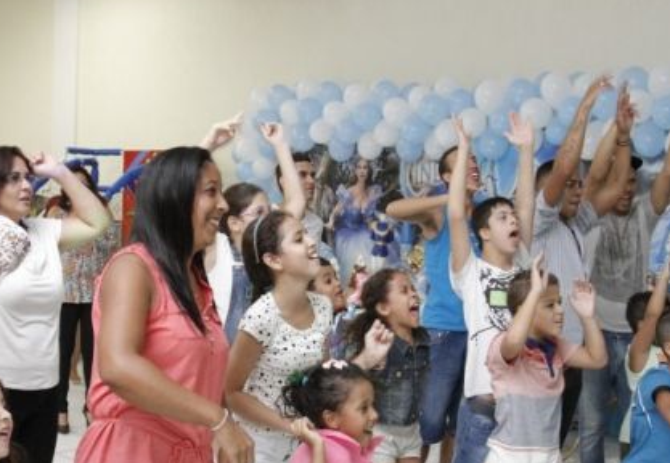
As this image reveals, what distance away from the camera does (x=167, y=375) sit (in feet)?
6.30

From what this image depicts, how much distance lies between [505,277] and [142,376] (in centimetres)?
207

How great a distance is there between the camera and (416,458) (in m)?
3.51

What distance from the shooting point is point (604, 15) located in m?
6.78

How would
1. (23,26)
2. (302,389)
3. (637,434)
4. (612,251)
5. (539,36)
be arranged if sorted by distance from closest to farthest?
(302,389) < (637,434) < (612,251) < (539,36) < (23,26)

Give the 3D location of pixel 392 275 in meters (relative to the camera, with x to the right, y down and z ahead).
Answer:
(0.20, 0.15, 3.36)

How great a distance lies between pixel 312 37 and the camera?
8225 millimetres

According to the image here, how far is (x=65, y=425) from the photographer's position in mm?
5702

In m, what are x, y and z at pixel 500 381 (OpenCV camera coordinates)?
(0.55, 0.50, 3.26)

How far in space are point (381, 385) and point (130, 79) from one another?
272 inches

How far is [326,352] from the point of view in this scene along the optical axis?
2880 millimetres

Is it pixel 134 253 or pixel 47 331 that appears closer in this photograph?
pixel 134 253

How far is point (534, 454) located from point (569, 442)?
3079 mm

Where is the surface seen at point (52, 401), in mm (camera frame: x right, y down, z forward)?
(-848, 507, 2812)

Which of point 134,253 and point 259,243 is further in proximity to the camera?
point 259,243

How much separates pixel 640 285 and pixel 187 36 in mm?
5313

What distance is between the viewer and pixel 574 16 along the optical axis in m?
6.90

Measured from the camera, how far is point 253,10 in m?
8.64

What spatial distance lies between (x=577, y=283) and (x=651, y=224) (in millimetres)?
2687

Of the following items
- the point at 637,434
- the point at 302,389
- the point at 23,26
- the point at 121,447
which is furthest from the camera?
the point at 23,26

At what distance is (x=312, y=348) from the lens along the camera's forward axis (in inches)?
109

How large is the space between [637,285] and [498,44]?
2572 mm
